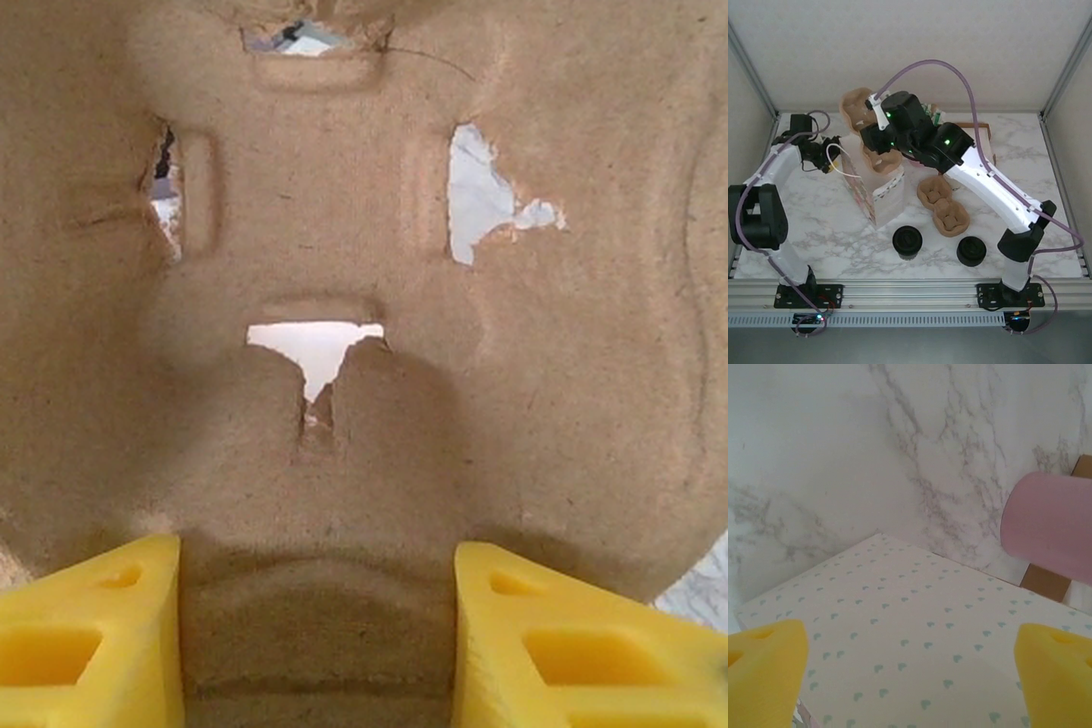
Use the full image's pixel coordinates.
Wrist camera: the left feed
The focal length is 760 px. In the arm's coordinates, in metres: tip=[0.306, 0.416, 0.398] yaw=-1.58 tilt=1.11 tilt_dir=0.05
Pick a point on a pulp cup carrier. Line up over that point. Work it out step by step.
Pulp cup carrier: pixel (312, 207)
Spot straight below the gripper: (315, 577)
Gap right in the picture ≈ 0.001 m
Gap up in the picture ≈ 0.053 m
Picture right, in the arm's axes = (cos(yaw), sin(yaw)) = (cos(-1.58), sin(-1.58)) = (-0.009, -1.000)
Picture up, in the arm's axes = (-sin(yaw), cos(yaw)) = (1.000, -0.009)
Move = gap right × picture right + gap up × picture up = 0.001 × (-0.009, -1.000) + 0.053 × (1.000, -0.009) = (0.053, -0.001) m
Target = tip + move = (0.306, 0.416) + (0.053, -0.001) = (0.359, 0.415) m
Length of the move = √(0.053² + (-0.001)²) = 0.053 m
Lined up already (within 0.02 m)? 0.053 ≥ 0.02, so no
